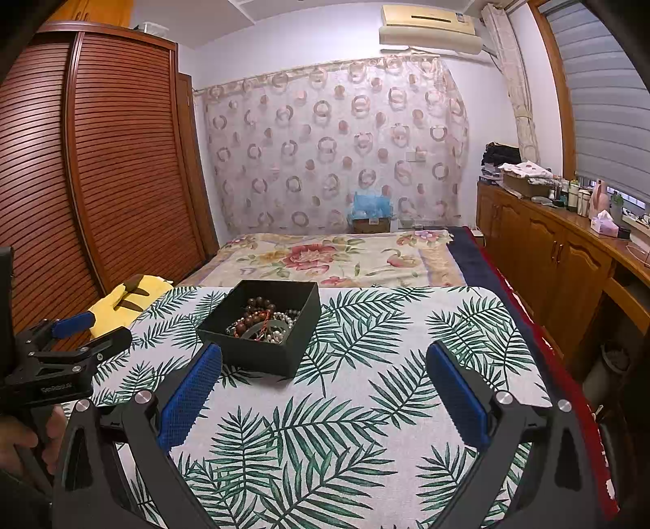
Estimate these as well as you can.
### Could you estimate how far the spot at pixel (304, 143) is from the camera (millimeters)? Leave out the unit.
1901

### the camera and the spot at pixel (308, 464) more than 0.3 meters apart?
no

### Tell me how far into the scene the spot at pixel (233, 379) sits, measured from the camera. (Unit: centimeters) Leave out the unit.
28

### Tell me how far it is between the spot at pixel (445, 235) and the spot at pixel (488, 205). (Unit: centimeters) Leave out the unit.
81

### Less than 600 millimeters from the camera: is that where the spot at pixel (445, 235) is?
no

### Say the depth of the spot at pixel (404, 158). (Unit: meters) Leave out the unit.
1.84

